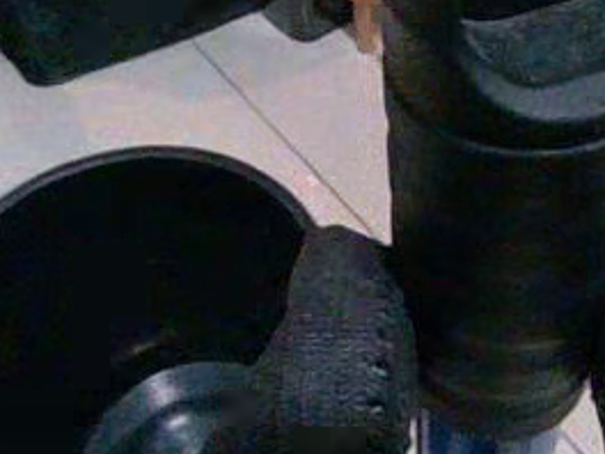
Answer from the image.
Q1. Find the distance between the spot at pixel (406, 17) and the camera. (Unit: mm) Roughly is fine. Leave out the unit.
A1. 66

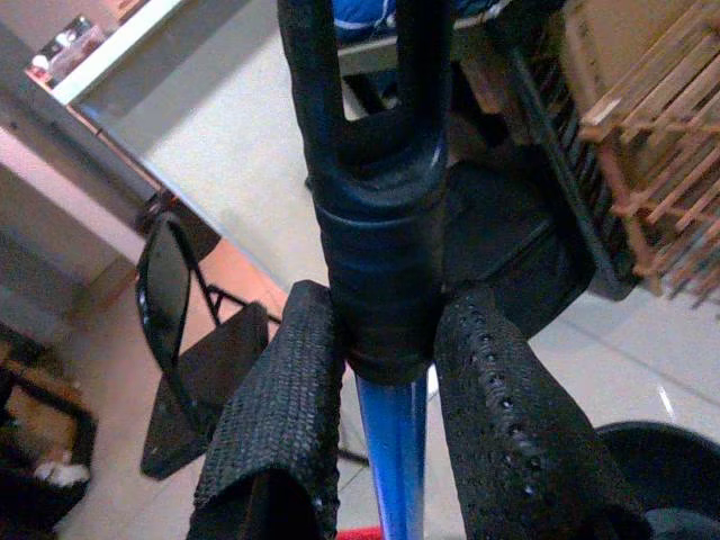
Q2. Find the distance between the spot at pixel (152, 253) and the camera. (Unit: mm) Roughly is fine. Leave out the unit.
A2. 891

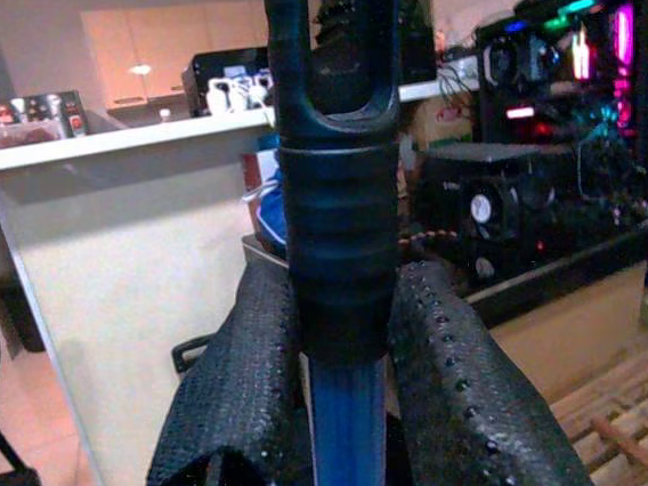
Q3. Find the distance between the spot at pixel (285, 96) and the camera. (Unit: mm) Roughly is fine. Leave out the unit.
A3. 79

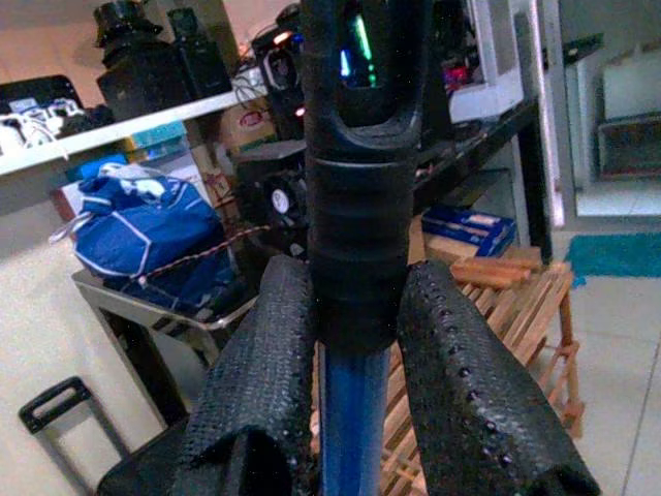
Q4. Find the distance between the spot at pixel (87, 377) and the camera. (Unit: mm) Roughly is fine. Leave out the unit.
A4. 1129

